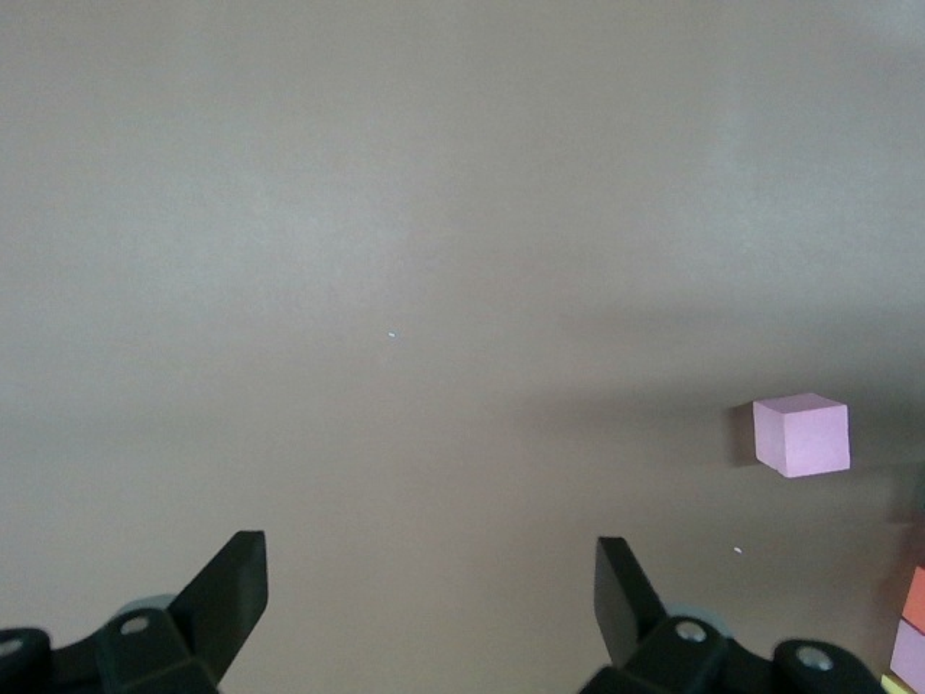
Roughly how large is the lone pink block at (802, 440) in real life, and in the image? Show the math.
Physical size ~ 8.1 cm
Endpoints: (799, 395), (805, 476)
Apparent size = sqrt((805 - 799)**2 + (476 - 395)**2) = 81 px
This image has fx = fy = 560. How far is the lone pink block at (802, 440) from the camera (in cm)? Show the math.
Distance from the camera = focal length * physical size / apparent size = 560 * 8.1 / 81 = 56.0 cm
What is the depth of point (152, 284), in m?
0.568
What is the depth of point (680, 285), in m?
0.563
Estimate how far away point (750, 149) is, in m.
0.544
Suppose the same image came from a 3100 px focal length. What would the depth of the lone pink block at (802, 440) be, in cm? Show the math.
Distance from the camera = focal length * physical size / apparent size = 3100 * 8.1 / 81 = 310.0 cm
